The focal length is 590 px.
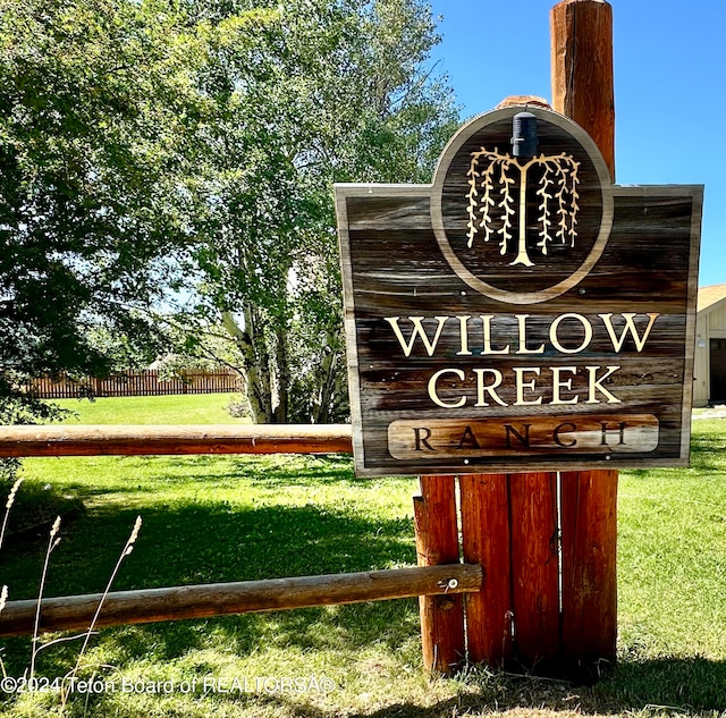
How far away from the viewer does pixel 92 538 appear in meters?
5.45

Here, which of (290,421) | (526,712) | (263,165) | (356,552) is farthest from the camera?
(290,421)

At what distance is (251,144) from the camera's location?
1030 centimetres

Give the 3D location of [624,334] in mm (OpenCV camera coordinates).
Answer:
(1053, -100, 2375)

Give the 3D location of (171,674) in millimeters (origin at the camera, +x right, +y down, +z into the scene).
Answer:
(-931, 1536, 2873)

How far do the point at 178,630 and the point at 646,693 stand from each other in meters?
2.44

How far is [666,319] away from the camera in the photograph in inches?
94.1

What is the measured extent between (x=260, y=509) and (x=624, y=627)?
4.19 metres

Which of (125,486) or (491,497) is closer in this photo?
(491,497)

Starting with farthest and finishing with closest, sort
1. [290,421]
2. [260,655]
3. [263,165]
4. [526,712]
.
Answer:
[290,421] → [263,165] → [260,655] → [526,712]

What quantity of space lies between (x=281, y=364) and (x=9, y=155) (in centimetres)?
783

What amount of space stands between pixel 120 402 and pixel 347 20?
15.8 metres

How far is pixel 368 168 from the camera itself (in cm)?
1191

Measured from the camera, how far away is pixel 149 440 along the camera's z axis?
2.52 metres

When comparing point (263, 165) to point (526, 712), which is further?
point (263, 165)

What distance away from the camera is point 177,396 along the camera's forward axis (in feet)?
81.7

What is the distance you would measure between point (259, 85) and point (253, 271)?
3609 millimetres

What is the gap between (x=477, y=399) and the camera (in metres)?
2.35

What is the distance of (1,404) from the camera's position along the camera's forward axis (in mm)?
5484

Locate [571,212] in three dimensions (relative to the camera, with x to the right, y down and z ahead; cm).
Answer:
(81, -57, 230)

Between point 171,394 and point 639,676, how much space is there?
25.3m

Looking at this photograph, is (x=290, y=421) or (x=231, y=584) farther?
(x=290, y=421)

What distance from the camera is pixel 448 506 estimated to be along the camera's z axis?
2.59 metres
